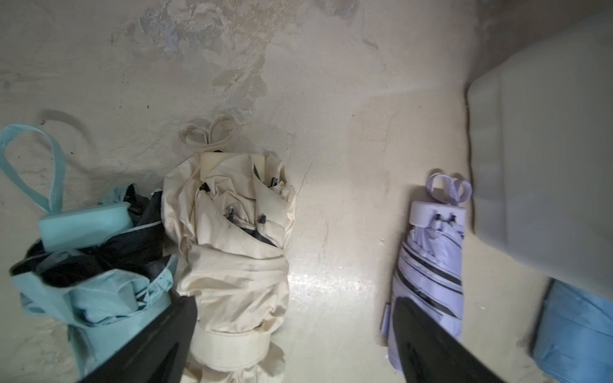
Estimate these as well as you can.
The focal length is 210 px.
Input: Relative to the handle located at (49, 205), which way, right or left in the camera view, is the gripper's sideways misalignment?
[a] right
[b] left
Output: [a] right
Input: Imagine arms parked at each side of the frame. Which arm, left or right, would need to stretch less to reach the handle?
[a] right
[b] left
Output: [b] left
